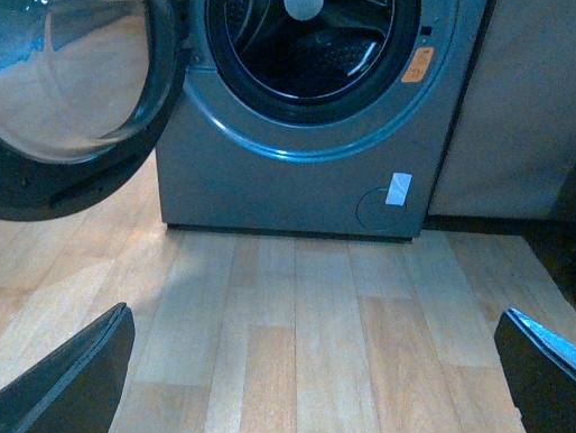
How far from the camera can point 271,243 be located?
1.081 metres

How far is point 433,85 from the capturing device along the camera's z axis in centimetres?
88.9

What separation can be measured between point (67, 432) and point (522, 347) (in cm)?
8.9

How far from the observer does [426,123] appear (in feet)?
3.032

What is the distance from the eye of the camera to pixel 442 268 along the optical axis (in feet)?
3.429

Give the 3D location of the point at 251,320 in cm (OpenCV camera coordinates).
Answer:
(-7.2, 20.3, 86.5)

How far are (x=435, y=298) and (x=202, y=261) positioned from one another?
516mm

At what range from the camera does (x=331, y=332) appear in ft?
2.803

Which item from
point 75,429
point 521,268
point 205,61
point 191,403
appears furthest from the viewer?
point 521,268

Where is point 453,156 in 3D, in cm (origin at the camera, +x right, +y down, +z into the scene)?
(35.7, -12.9, 98.8)

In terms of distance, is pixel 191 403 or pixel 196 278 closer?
pixel 191 403

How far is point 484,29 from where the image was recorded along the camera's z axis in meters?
0.849

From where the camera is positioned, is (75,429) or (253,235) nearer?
(75,429)

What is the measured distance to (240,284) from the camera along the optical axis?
0.949 metres

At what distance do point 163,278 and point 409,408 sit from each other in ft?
1.801

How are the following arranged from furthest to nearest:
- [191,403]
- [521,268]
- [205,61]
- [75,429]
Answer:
[521,268]
[205,61]
[191,403]
[75,429]

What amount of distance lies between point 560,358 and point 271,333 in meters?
0.785

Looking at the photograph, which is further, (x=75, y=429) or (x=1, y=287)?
(x=1, y=287)

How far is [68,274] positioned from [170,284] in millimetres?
224

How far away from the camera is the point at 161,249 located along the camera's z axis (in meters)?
1.030

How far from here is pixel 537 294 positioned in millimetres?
999

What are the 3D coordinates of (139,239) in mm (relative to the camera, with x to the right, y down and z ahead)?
(-357, 56, 1059)

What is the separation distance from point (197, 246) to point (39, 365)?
993 millimetres
